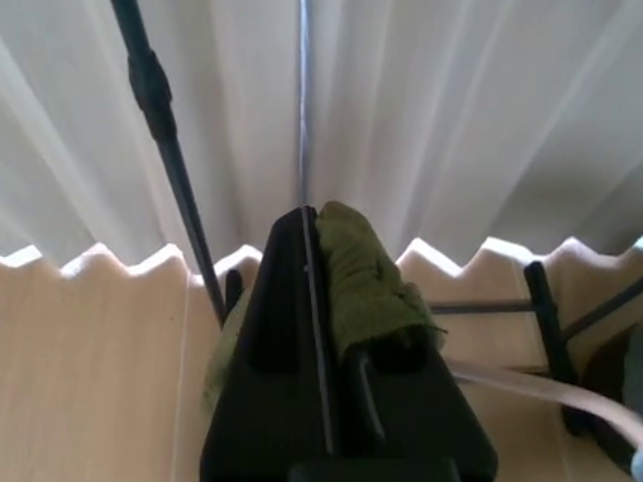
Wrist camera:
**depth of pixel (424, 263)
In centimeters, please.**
124.2 centimeters

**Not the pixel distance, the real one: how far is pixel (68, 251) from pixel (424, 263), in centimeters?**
88.2 centimeters

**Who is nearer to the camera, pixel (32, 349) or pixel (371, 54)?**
pixel (371, 54)

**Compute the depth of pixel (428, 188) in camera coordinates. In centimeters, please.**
98.0 centimeters

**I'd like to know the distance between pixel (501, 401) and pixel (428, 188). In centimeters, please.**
49.9 centimeters

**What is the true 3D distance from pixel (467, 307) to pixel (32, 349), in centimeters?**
103.2 centimeters

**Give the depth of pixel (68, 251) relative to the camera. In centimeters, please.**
116.4 centimeters

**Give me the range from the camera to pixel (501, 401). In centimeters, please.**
109.3 centimeters

